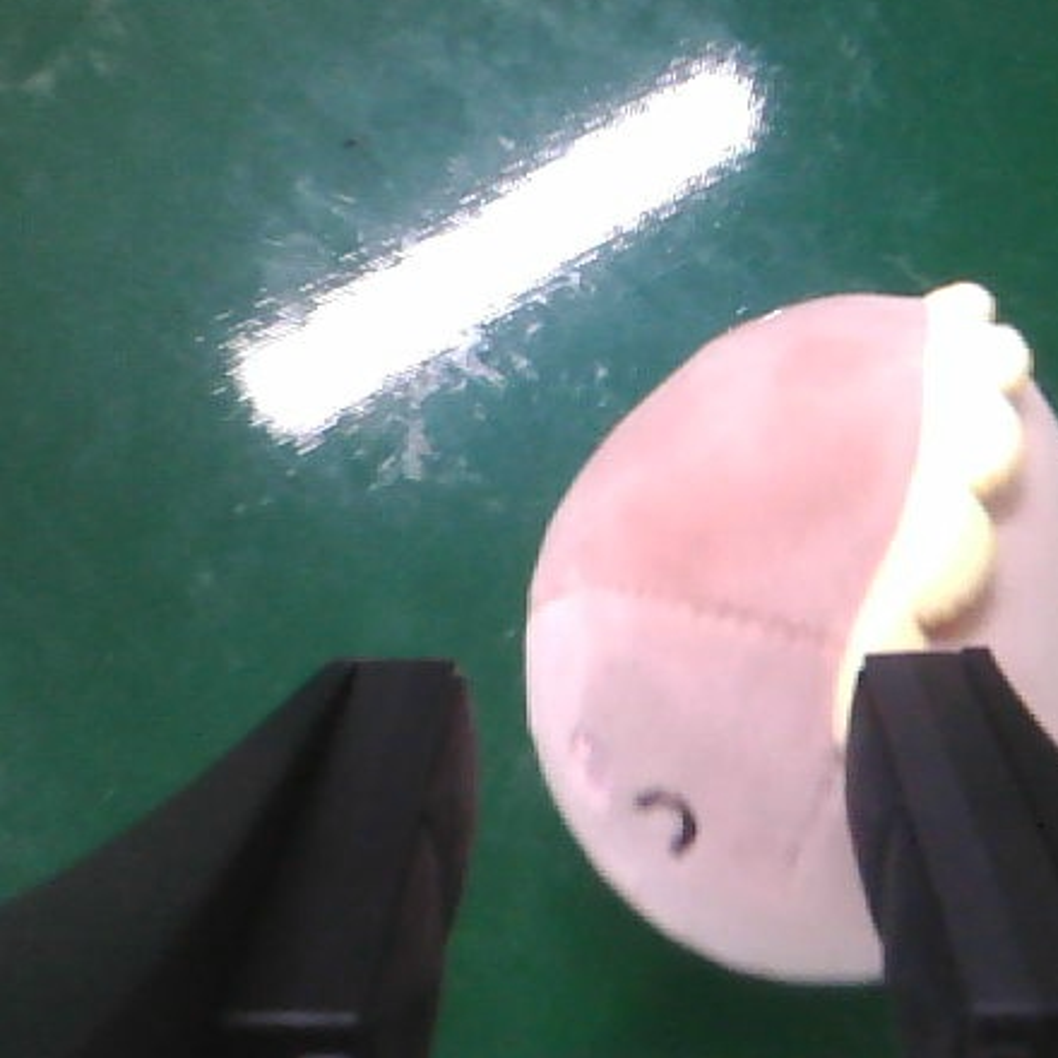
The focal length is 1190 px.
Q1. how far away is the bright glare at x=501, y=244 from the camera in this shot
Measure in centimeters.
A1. Roughly 23.6cm.

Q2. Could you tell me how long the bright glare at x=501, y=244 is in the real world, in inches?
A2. I'd put the bright glare at x=501, y=244 at 4.7in.

